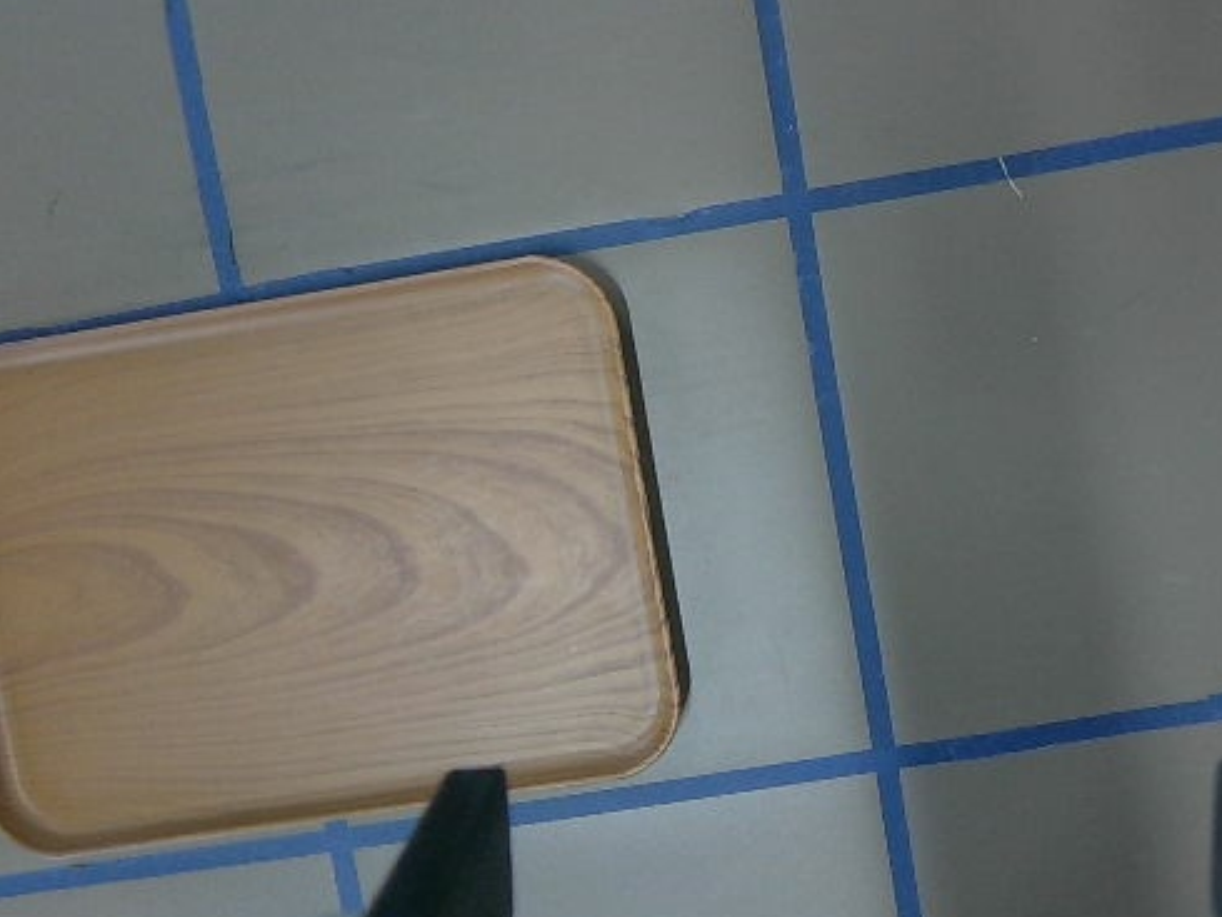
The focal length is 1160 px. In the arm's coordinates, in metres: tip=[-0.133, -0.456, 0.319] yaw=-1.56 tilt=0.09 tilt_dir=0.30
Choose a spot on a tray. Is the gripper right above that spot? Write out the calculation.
Tray: at (303, 555)
Where the gripper would land: (820, 492)
Gap right in the image ≈ -0.223 m
Gap up in the image ≈ -0.024 m
Image right, in the arm's axes = (cos(yaw), sin(yaw)) = (cos(-1.56), sin(-1.56)) = (0.011, -1.000)
Image up, in the arm's axes = (-sin(yaw), cos(yaw)) = (1.000, 0.011)
Move = gap right * image right + gap up * image up = -0.223 * (0.011, -1.000) + (-0.024) * (1.000, 0.011) = (-0.026, 0.223) m
New position = tip + move = (-0.133, -0.456) + (-0.026, 0.223) = (-0.159, -0.233) m
Length of the move = sqrt((-0.026)^2 + 0.223^2) = 0.225 m
Lined up (within 0.02 m)? 0.225 >= 0.02, so no
